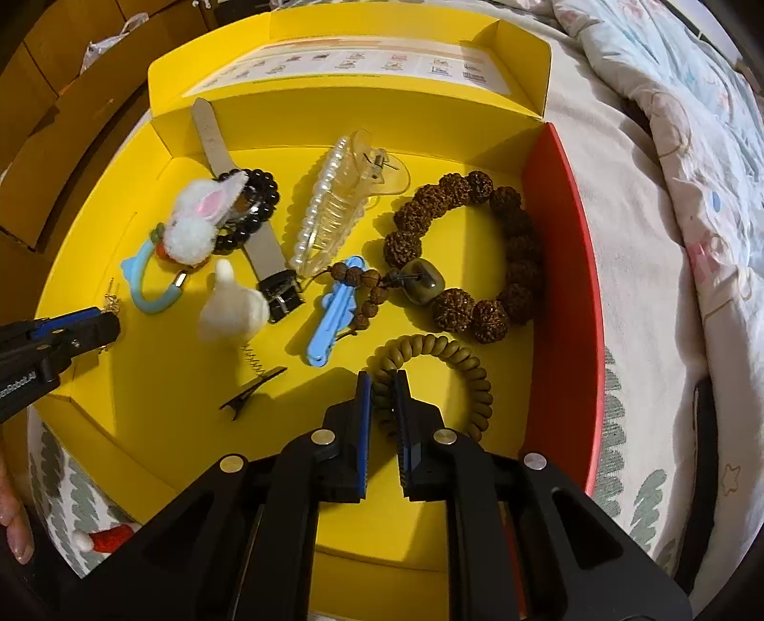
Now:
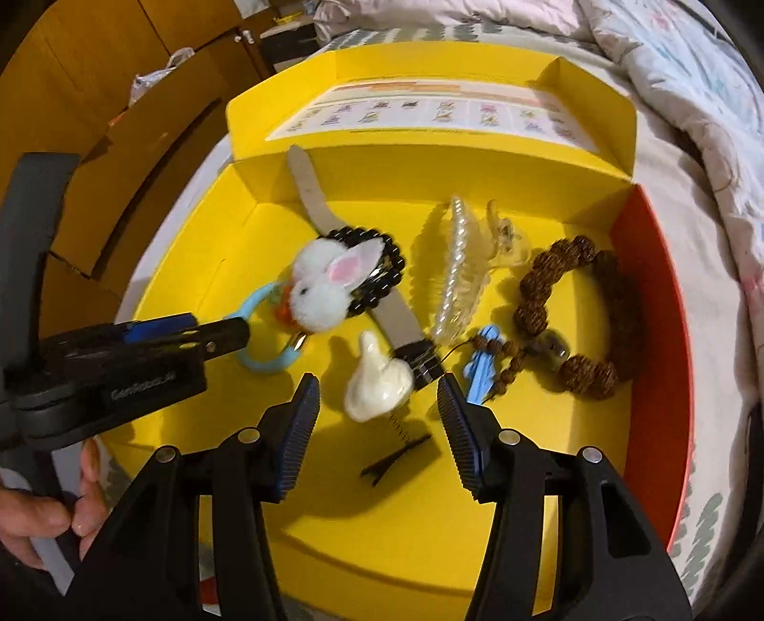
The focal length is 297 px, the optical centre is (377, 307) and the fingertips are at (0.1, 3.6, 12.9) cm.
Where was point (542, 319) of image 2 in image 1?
[411, 249]
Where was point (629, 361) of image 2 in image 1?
[524, 303]
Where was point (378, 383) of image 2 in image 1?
[223, 308]
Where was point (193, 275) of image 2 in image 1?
[106, 229]
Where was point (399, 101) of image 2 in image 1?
[313, 54]
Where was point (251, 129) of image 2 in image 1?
[170, 87]
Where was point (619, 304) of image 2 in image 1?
[516, 241]
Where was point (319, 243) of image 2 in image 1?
[197, 183]
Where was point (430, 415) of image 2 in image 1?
[289, 349]
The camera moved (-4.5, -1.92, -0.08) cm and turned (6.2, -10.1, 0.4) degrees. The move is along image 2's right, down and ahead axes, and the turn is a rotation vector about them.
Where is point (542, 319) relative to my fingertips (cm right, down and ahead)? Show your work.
Match in image 1: (411, 249)
Lens distortion: too large to triangulate
Depth ≈ 13.7 cm
Right of the camera ≈ 8.6 cm
Down from the camera ≈ 0.6 cm
Offset = (right, down, depth) − fingertips = (8.6, 0.6, 13.7) − (0.1, 3.6, 12.9) = (8.5, -3.0, 0.8) cm
Is that point where the fingertips would close? no
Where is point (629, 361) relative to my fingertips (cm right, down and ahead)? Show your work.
Match in image 1: (524, 303)
Lens distortion: too large to triangulate
Depth ≈ 11.4 cm
Right of the camera ≈ 13.5 cm
Down from the camera ≈ 2.9 cm
Offset = (right, down, depth) − fingertips = (13.5, 2.9, 11.4) − (0.1, 3.6, 12.9) = (13.4, -0.7, -1.5) cm
Is that point where the fingertips would close? no
